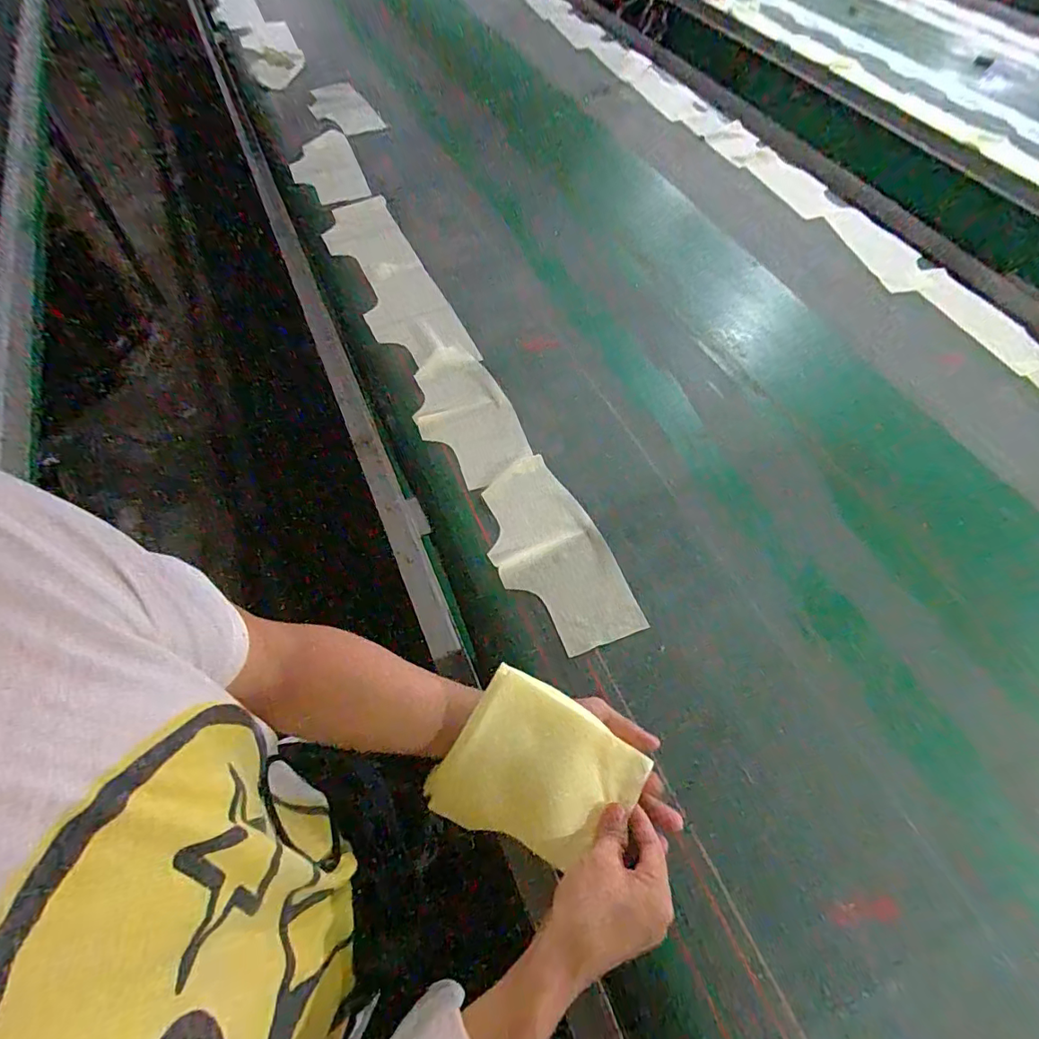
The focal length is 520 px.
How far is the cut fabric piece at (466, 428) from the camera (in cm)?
83.2
